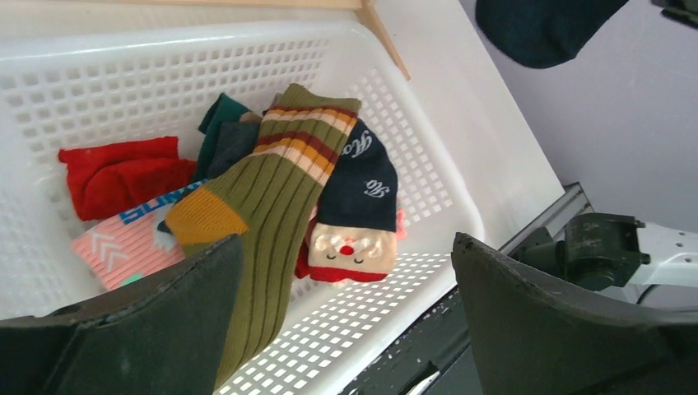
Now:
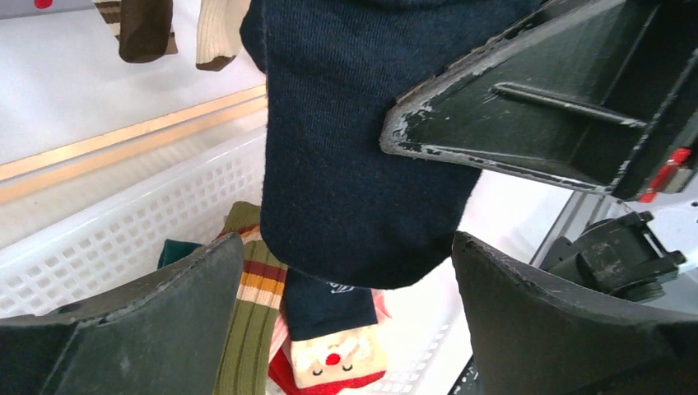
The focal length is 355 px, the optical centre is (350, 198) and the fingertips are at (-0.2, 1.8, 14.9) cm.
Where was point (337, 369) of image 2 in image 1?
[349, 260]
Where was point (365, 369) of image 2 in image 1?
[373, 267]
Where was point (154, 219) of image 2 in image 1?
[210, 68]
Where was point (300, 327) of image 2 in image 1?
[328, 212]
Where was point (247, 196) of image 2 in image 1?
[307, 81]
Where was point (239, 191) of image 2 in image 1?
[303, 74]
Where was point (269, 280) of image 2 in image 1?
[323, 158]
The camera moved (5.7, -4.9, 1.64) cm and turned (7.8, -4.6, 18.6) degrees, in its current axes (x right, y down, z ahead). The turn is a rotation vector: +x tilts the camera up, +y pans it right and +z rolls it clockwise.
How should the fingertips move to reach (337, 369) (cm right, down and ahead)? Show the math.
Same point in image 1: (349, 260)
Lens distortion: small
Corrected for the turn = (349, 260) rotated by (-7.8, 4.6, -18.6) degrees = (406, 303)
Disparity in x = 406 - 337 = 69 px
Pixels from centre = 406 - 350 = 56 px
Depth = (focal length · move right - pixels from centre · move ahead) / disparity = (355 · 5.7 - 56 · 1.64) / 69 = (2023.5 - 91.84) / 69 = 1931.66 / 69 = 28.0 cm
Right of the camera = (x - centre x) · depth / focal length = (337 - 350) · 28.0 / 355 = -1.0 cm
Down from the camera = (y - centre y) · depth / focal length = (369 - 198) · 28.0 / 355 = 13.5 cm
From the fingertips = (right, down, depth) - fingertips = (-1.0, 13.5, 28.0) - (-0.2, 1.8, 14.9) = (-0.8, 11.7, 13.1) cm
Would closing now pinch that exact spot? no
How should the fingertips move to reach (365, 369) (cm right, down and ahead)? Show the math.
Same point in image 1: (373, 267)
Lens distortion: small
Corrected for the turn = (373, 267) rotated by (-7.8, 4.6, -18.6) degrees = (433, 303)
Disparity in x = 433 - 365 = 68 px
Pixels from centre = 433 - 350 = 83 px
Depth = (focal length · move right - pixels from centre · move ahead) / disparity = (355 · 5.7 - 83 · 1.64) / 68 = (2023.5 - 136.12) / 68 = 1887.38 / 68 = 27.8 cm
Right of the camera = (x - centre x) · depth / focal length = (365 - 350) · 27.8 / 355 = 1.2 cm
Down from the camera = (y - centre y) · depth / focal length = (369 - 198) · 27.8 / 355 = 13.4 cm
From the fingertips = (right, down, depth) - fingertips = (1.2, 13.4, 27.8) - (-0.2, 1.8, 14.9) = (1.4, 11.6, 12.9) cm
Would closing now pinch that exact spot? no
